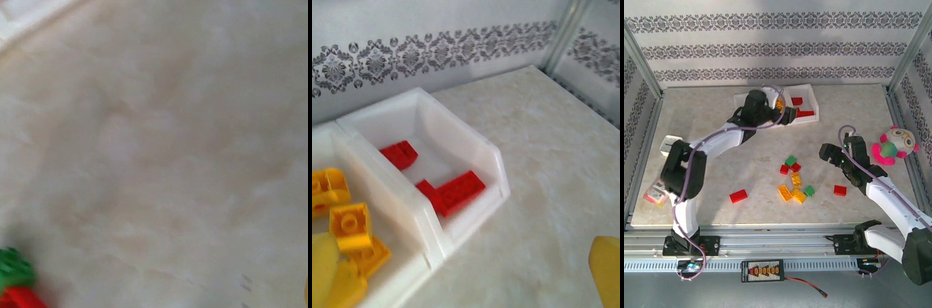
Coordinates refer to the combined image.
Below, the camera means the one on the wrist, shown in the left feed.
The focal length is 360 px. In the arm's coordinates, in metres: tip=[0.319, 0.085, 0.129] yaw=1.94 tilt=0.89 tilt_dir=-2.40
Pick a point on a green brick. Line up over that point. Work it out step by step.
Green brick: pixel (3, 268)
Where the gripper would land: (236, 277)
Offset right in the image ≈ -0.142 m
Offset up in the image ≈ 0.005 m
Image right, in the arm's axes = (cos(yaw), sin(yaw)) = (cos(1.94), sin(1.94)) = (-0.361, 0.933)
Image up, in the arm's axes = (-sin(yaw), cos(yaw)) = (-0.933, -0.361)
Move = offset right * image right + offset up * image up = -0.142 * (-0.361, 0.933) + 0.005 * (-0.933, -0.361) = (0.047, -0.134) m
Target = tip + move = (0.319, 0.085) + (0.047, -0.134) = (0.366, -0.049) m
Length of the move = sqrt(0.047^2 + (-0.134)^2) = 0.142 m
Lined up already (within 0.02 m)? 0.142 >= 0.02, so no
